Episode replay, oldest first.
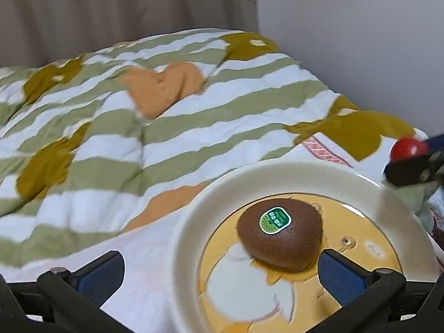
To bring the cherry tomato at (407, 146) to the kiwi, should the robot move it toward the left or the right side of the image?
Left
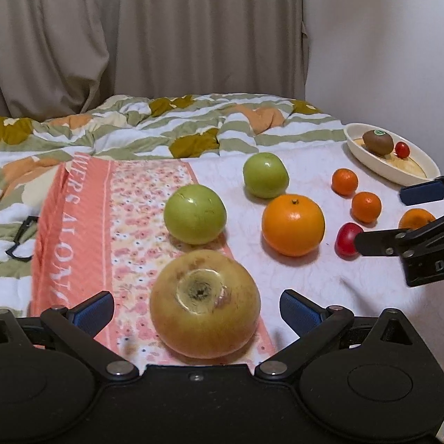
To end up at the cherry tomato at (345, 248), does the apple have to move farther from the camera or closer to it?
Farther
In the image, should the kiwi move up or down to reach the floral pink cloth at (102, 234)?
Down
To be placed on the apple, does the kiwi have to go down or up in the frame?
Down
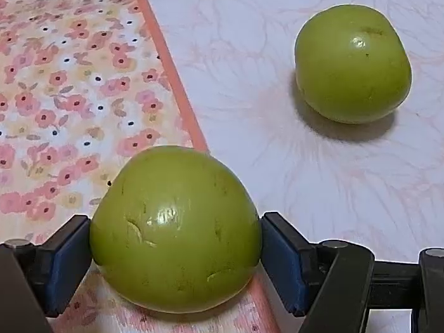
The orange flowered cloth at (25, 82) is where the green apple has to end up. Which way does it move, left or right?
Left
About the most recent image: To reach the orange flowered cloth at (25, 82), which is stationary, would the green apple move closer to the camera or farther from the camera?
Farther
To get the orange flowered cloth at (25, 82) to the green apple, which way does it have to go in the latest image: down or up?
Down
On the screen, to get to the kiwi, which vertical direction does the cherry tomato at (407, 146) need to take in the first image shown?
Down
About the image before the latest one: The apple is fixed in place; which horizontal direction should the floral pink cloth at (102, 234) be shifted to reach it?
Right
